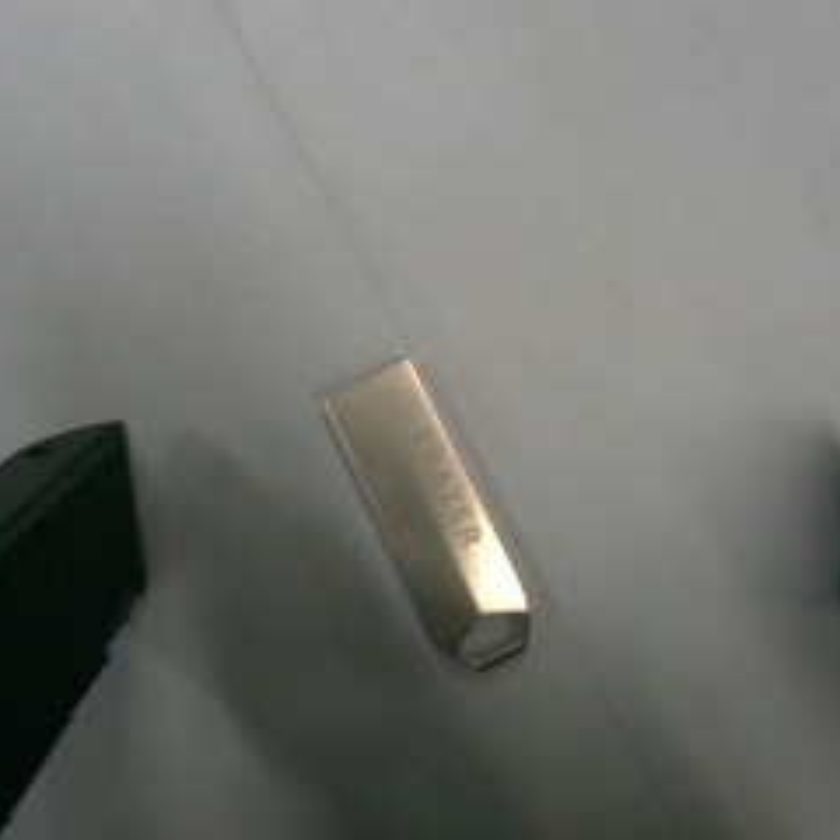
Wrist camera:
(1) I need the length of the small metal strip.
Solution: about 3.9 cm
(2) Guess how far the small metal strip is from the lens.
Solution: about 9.6 cm
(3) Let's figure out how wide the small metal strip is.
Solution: about 1.3 cm
